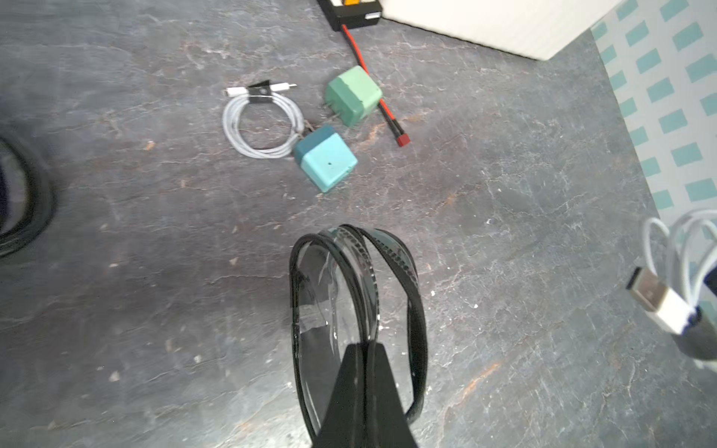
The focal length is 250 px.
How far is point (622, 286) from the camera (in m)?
0.350
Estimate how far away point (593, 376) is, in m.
0.294
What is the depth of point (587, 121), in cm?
42.6
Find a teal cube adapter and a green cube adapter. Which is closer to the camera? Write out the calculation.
Teal cube adapter: pixel (327, 161), depth ≈ 22.3 cm
Green cube adapter: pixel (354, 94), depth ≈ 25.0 cm
Comparison: 22.3 < 25.0
Closer to the camera: teal cube adapter
